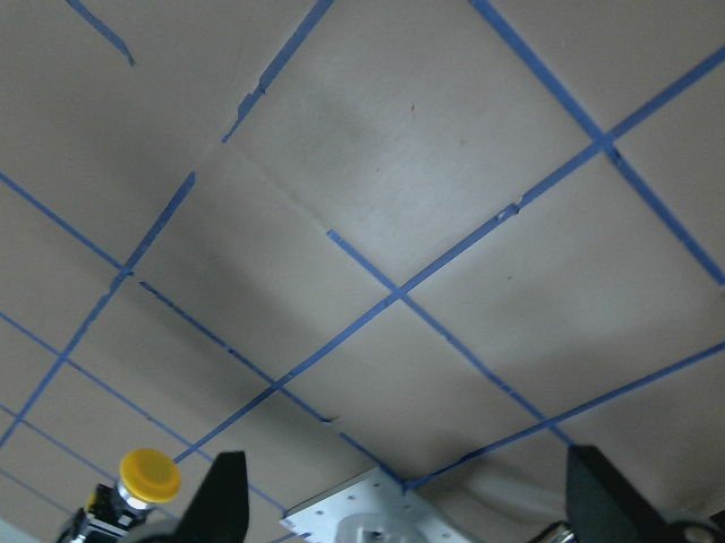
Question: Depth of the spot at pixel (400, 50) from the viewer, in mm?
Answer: Roughly 424 millimeters from the viewpoint.

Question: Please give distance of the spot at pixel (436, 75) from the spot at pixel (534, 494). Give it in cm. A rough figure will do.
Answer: Approximately 57 centimeters.

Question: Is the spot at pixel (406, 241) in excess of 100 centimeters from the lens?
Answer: no

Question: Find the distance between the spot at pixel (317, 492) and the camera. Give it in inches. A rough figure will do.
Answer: That's 32 inches.

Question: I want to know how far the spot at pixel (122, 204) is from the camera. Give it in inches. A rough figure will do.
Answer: The spot at pixel (122, 204) sits about 23 inches away.

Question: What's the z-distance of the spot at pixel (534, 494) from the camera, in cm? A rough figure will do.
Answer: Roughly 71 centimeters from the viewpoint.

